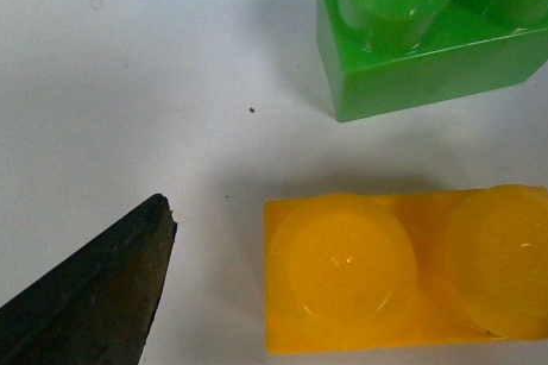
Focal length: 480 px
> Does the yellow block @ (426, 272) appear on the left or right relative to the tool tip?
Right.
